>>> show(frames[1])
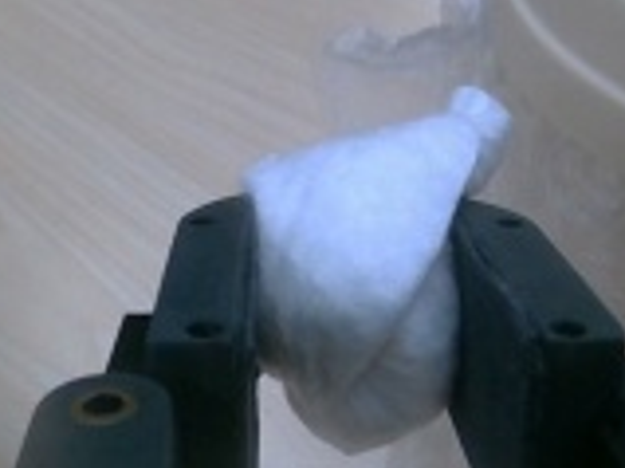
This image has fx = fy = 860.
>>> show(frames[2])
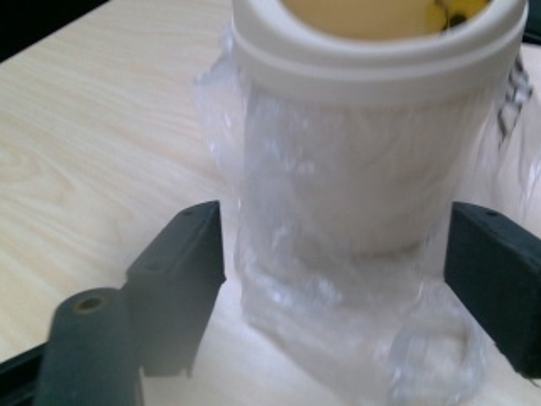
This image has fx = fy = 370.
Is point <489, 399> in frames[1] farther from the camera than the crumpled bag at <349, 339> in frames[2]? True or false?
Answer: false
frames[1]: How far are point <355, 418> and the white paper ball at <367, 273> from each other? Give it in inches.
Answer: 0.6 inches
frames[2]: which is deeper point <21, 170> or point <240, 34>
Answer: point <21, 170>
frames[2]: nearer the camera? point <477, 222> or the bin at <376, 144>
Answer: point <477, 222>
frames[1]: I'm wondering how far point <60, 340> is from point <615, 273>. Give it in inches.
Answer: 7.7 inches
